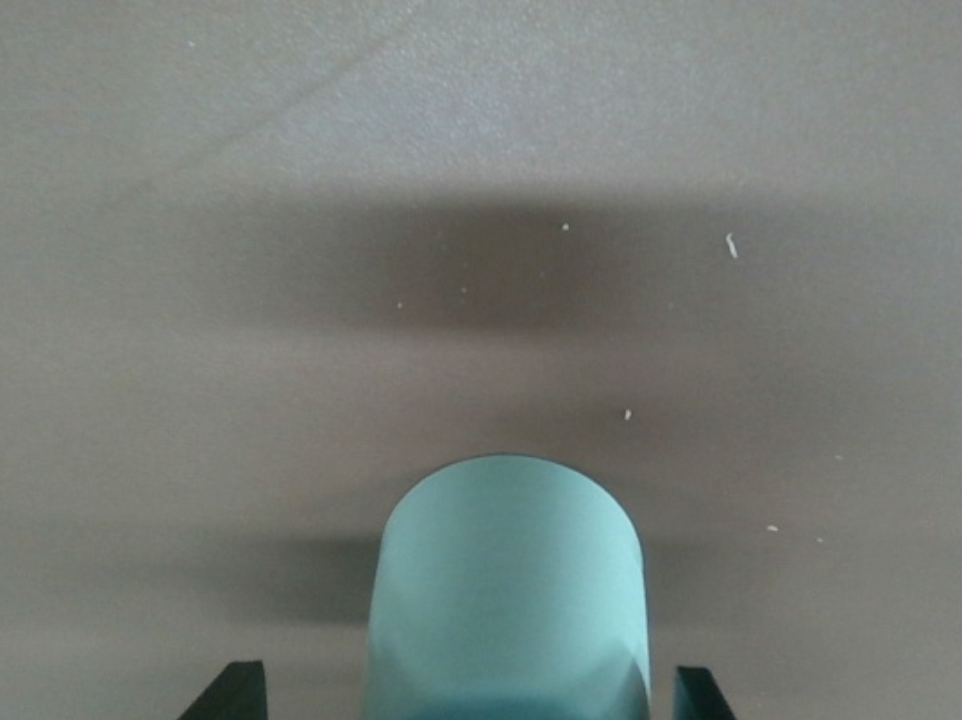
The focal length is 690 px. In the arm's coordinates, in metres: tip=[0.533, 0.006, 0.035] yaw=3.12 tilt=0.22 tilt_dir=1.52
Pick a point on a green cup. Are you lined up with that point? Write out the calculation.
Green cup: pixel (505, 670)
Going straight down, the gripper lands at: (477, 683)
Gap right in the picture ≈ 0.008 m
Gap up in the picture ≈ 0.029 m
Picture right, in the arm's axes = (cos(yaw), sin(yaw)) = (cos(3.12), sin(3.12)) = (-1.000, 0.022)
Picture up, in the arm's axes = (-sin(yaw), cos(yaw)) = (-0.022, -1.000)
Move = gap right × picture right + gap up × picture up = 0.008 × (-1.000, 0.022) + 0.029 × (-0.022, -1.000) = (-0.009, -0.029) m
Target = tip + move = (0.533, 0.006) + (-0.009, -0.029) = (0.524, -0.023) m
Length of the move = √((-0.009)² + (-0.029)²) = 0.030 m
Lined up (within 0.02 m)? 0.030 ≥ 0.02, so no
